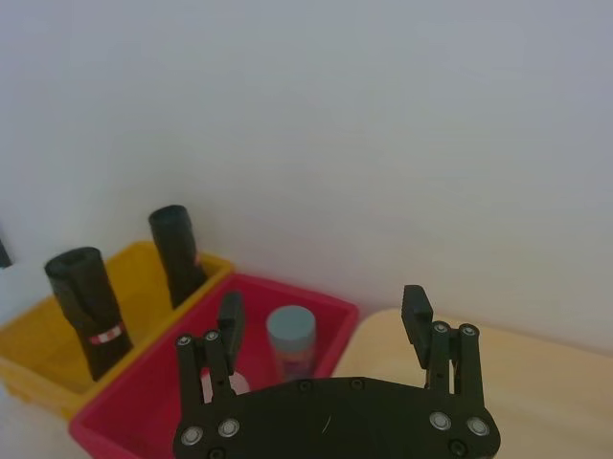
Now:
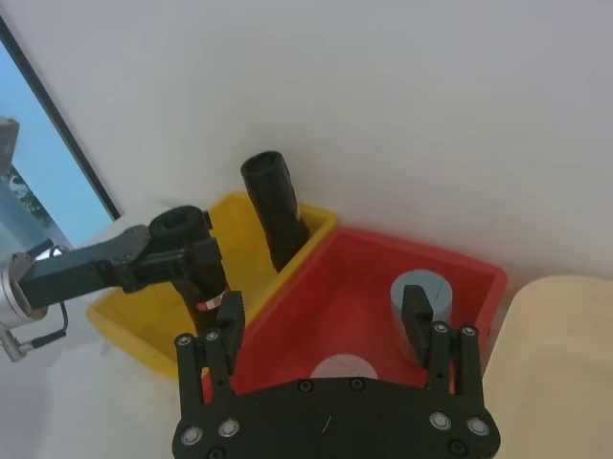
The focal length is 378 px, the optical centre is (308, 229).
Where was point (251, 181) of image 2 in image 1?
[157, 228]
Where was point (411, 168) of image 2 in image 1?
[290, 226]
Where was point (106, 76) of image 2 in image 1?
[21, 124]
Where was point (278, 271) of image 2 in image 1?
[174, 308]
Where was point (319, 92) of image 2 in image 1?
[220, 161]
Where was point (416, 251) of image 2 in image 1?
[293, 292]
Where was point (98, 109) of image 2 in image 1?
[4, 153]
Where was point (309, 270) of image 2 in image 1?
[203, 308]
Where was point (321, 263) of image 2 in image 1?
[214, 303]
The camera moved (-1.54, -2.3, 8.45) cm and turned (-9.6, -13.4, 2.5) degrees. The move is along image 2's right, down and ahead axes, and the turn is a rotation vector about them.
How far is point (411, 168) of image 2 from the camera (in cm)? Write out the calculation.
Same point in image 1: (290, 226)
Lens distortion: small
Without the rotation = (290, 226) rotated by (9.6, 13.4, -2.5) degrees = (378, 160)
Shift in x = 378 - 411 = -33 px
Pixels from centre = 378 - 308 = 70 px
Depth = (focal length * move right - pixels from centre * move ahead) / shift = (378 * (-1.54) - 70 * 8.45) / (-33) = (-582.12 - 591.5) / (-33) = -1173.62 / (-33) = 35.6 cm
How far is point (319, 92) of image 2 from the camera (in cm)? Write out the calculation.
Same point in image 1: (220, 161)
Lens distortion: small
Without the rotation = (220, 161) rotated by (9.6, 13.4, -2.5) degrees = (304, 98)
Shift in x = 304 - 319 = -15 px
Pixels from centre = 304 - 308 = -4 px
Depth = (focal length * move right - pixels from centre * move ahead) / shift = (378 * (-1.54) - (-4) * 8.45) / (-15) = (-582.12 - (-33.8)) / (-15) = -548.32 / (-15) = 36.6 cm
